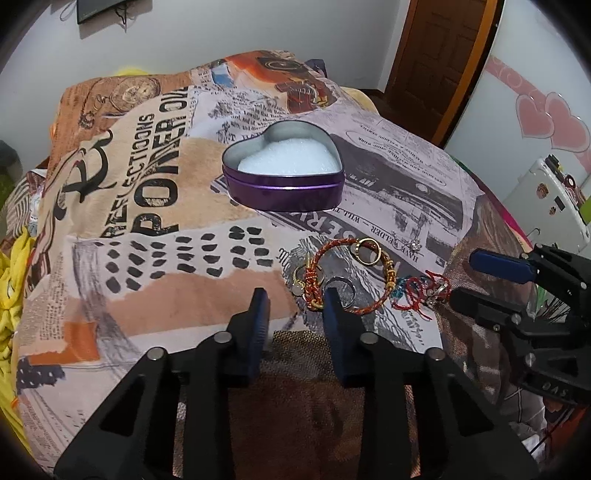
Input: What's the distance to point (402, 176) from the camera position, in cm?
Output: 21.2
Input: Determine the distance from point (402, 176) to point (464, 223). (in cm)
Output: 8.0
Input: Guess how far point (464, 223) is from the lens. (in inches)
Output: 6.9
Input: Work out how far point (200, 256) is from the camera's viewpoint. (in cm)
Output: 14.4
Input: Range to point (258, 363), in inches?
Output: 3.0
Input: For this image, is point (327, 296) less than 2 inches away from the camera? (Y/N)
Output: N
